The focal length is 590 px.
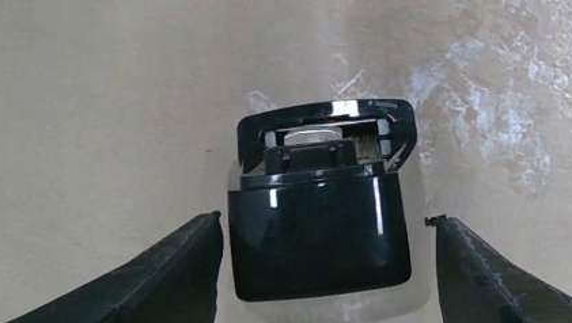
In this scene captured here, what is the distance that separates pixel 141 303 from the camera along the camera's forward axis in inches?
3.80

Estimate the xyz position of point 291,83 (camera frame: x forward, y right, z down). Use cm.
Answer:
(32.8, 0.4, -4.4)

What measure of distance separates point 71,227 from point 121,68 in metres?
0.09

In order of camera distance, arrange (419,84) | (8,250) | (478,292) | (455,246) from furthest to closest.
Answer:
(8,250) → (419,84) → (455,246) → (478,292)

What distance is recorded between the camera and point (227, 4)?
33.5 centimetres

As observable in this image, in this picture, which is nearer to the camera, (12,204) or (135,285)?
(135,285)

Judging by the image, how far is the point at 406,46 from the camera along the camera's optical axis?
32.2cm

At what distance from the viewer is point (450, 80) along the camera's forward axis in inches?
12.50

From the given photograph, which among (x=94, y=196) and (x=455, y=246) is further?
(x=94, y=196)

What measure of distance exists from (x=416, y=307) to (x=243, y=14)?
7.45 inches

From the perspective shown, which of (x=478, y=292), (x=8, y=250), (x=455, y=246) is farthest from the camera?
(x=8, y=250)

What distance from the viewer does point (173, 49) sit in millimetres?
338

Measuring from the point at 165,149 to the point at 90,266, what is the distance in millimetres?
75

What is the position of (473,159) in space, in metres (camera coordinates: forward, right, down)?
(0.314, 0.104, -0.001)

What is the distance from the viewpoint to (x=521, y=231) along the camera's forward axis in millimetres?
308

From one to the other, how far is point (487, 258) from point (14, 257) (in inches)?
11.74

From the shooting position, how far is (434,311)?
312mm

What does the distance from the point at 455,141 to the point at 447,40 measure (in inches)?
2.28

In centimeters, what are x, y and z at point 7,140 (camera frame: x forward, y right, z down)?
(34.6, -15.3, -1.2)

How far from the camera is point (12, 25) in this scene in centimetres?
34.9

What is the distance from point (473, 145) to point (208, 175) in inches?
5.81

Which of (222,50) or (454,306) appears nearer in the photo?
(454,306)

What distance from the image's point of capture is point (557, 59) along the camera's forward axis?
1.020 feet
